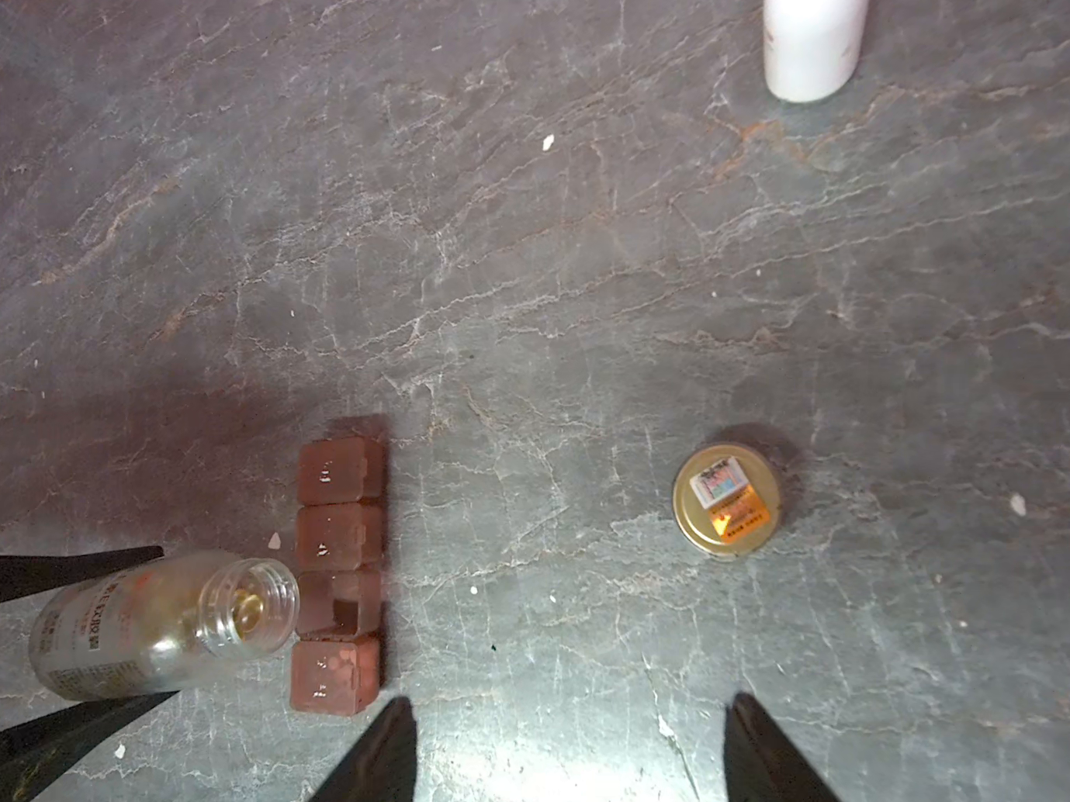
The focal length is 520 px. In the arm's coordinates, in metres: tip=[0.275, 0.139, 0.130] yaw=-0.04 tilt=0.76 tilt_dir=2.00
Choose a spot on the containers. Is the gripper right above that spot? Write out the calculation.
Containers: at (340, 535)
Spot straight below the gripper: (682, 630)
Gap right in the picture ~ -0.150 m
Gap up in the picture ~ 0.036 m
Picture right, in the arm's axes = (cos(yaw), sin(yaw)) = (cos(-0.04), sin(-0.04)) = (0.999, -0.040)
Picture up, in the arm's axes = (-sin(yaw), cos(yaw)) = (0.040, 0.999)
Move = gap right * picture right + gap up * picture up = -0.150 * (0.999, -0.040) + 0.036 * (0.040, 0.999) = (-0.148, 0.042) m
Target = tip + move = (0.275, 0.139) + (-0.148, 0.042) = (0.127, 0.181) m
Length of the move = sqrt((-0.148)**2 + 0.042**2) = 0.154 m
Lined up (within 0.02 m)? 0.154 >= 0.02, so no
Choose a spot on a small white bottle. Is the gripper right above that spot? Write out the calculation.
Small white bottle: at (813, 36)
Spot straight below the gripper: (682, 630)
Gap right in the picture ~ 0.062 m
Gap up in the picture ~ 0.192 m
Picture right, in the arm's axes = (cos(yaw), sin(yaw)) = (cos(-0.04), sin(-0.04)) = (0.999, -0.040)
Picture up, in the arm's axes = (-sin(yaw), cos(yaw)) = (0.040, 0.999)
Move = gap right * picture right + gap up * picture up = 0.062 * (0.999, -0.040) + 0.192 * (0.040, 0.999) = (0.070, 0.189) m
Target = tip + move = (0.275, 0.139) + (0.070, 0.189) = (0.345, 0.328) m
Length of the move = sqrt(0.070**2 + 0.189**2) = 0.202 m
Lined up (within 0.02 m)? 0.202 >= 0.02, so no
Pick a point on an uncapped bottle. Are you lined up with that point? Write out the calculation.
Uncapped bottle: at (165, 624)
Spot straight below the gripper: (682, 630)
Gap right in the picture ~ -0.174 m
Gap up in the picture ~ 0.005 m
Picture right, in the arm's axes = (cos(yaw), sin(yaw)) = (cos(-0.04), sin(-0.04)) = (0.999, -0.040)
Picture up, in the arm's axes = (-sin(yaw), cos(yaw)) = (0.040, 0.999)
Move = gap right * picture right + gap up * picture up = -0.174 * (0.999, -0.040) + 0.005 * (0.040, 0.999) = (-0.174, 0.012) m
Target = tip + move = (0.275, 0.139) + (-0.174, 0.012) = (0.101, 0.151) m
Length of the move = sqrt((-0.174)**2 + 0.012**2) = 0.174 m
Lined up (within 0.02 m)? 0.174 >= 0.02, so no
